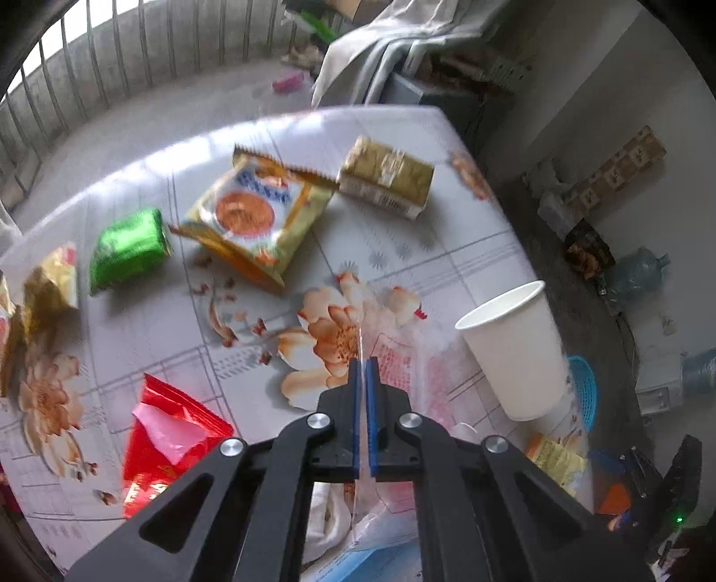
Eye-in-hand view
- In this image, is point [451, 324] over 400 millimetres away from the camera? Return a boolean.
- False
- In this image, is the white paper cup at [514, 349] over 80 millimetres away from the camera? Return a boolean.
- True
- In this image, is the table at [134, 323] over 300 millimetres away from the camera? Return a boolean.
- False
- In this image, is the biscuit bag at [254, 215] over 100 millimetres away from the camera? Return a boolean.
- True
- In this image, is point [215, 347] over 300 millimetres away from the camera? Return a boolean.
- False
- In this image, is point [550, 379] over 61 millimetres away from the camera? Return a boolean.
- True
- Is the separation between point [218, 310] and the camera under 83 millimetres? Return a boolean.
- False
